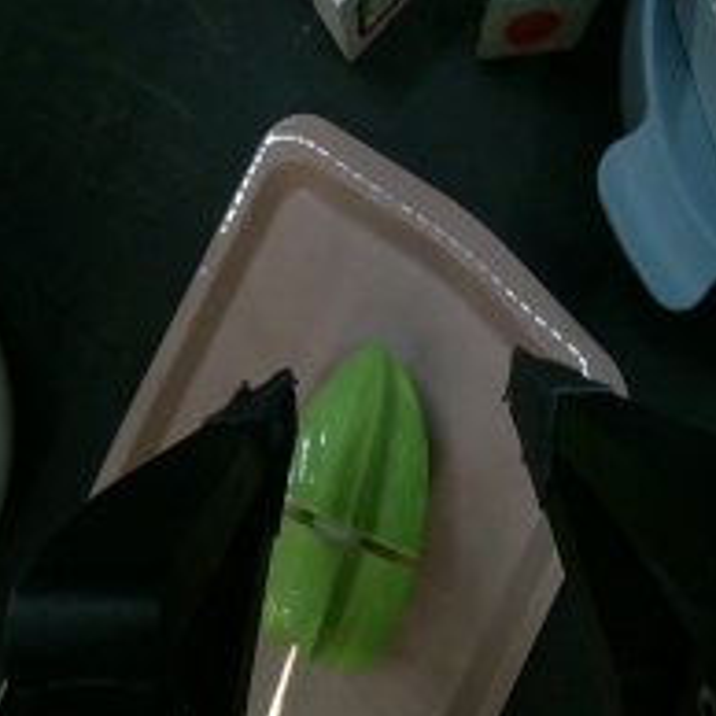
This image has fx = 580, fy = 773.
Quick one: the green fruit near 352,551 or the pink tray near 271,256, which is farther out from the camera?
the pink tray
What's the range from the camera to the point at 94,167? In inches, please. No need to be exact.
8in
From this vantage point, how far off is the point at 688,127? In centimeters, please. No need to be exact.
18cm
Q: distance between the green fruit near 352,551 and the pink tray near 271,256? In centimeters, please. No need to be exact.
8cm
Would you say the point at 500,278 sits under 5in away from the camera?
nope
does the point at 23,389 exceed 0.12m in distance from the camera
yep
